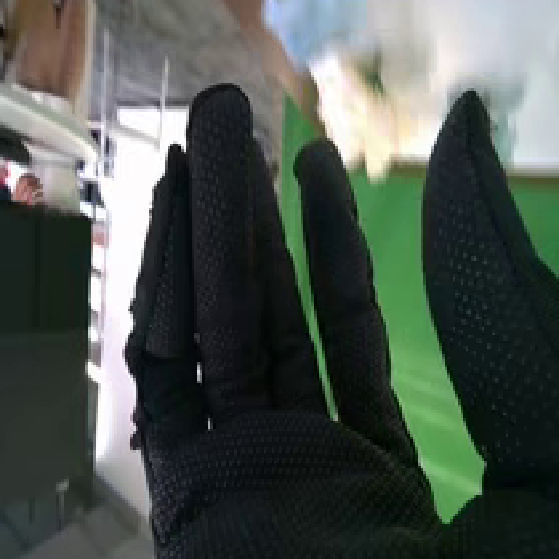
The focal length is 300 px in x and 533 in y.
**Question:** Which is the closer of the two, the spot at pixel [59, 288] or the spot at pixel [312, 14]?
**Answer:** the spot at pixel [312, 14]

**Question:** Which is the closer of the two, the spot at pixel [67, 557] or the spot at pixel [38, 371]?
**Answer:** the spot at pixel [38, 371]

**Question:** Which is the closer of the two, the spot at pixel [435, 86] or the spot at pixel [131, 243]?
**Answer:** the spot at pixel [435, 86]

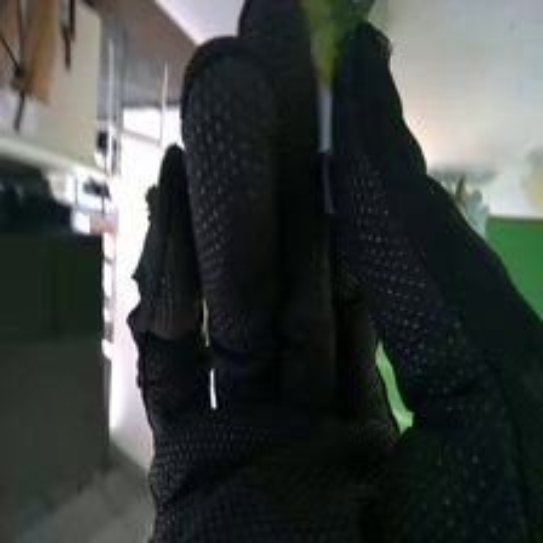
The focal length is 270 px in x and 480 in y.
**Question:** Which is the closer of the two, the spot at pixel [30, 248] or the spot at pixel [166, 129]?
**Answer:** the spot at pixel [30, 248]

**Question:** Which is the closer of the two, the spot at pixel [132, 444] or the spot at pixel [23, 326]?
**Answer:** the spot at pixel [23, 326]

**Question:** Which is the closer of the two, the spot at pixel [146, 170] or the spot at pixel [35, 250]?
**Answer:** the spot at pixel [35, 250]

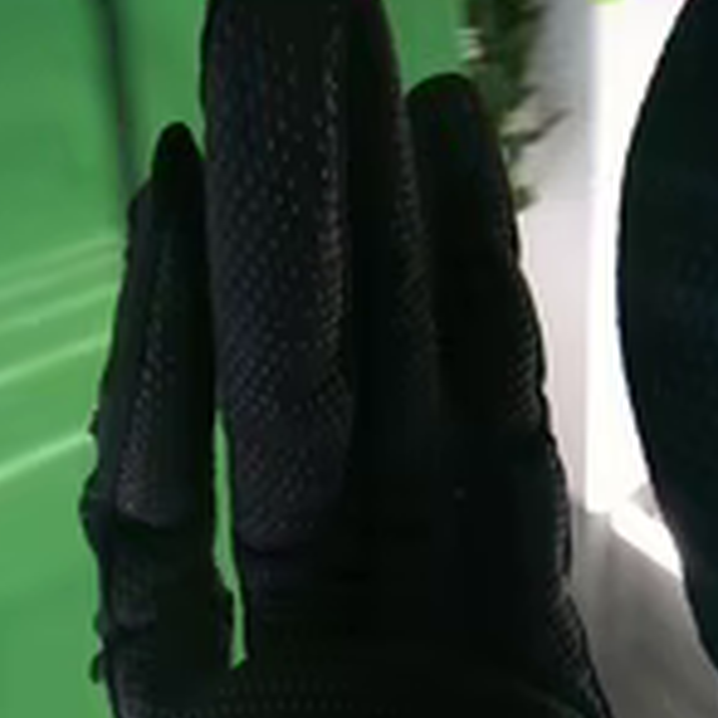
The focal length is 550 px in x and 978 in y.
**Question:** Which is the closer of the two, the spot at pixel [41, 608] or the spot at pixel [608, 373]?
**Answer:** the spot at pixel [41, 608]

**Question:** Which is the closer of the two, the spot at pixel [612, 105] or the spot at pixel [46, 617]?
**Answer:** the spot at pixel [46, 617]

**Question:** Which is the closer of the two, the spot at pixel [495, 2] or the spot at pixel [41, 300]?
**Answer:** the spot at pixel [41, 300]

